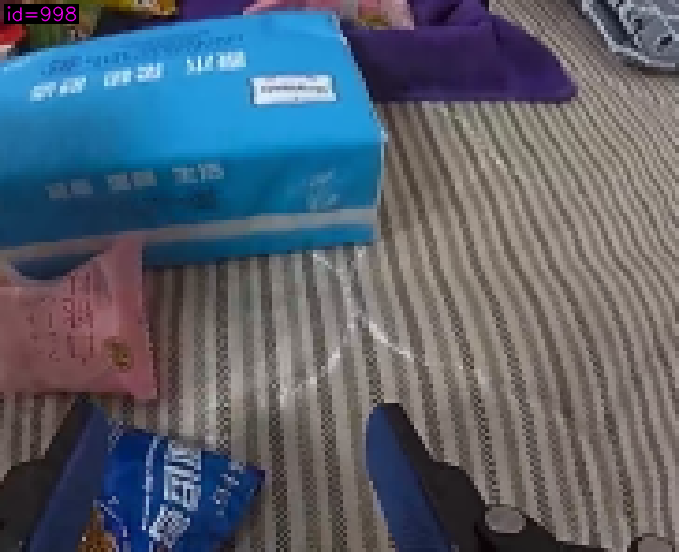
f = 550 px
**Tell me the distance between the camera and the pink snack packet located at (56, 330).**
0.153 m.

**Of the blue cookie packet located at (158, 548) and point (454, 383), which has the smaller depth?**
The blue cookie packet located at (158, 548).

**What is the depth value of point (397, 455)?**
0.101 m.

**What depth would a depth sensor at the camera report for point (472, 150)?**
0.240 m.

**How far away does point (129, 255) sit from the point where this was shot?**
0.173 m.

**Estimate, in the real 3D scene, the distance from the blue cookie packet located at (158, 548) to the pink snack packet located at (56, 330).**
0.075 m.

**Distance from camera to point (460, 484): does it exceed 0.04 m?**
Yes.

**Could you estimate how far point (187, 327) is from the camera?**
0.181 m.

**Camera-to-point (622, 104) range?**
0.272 m.

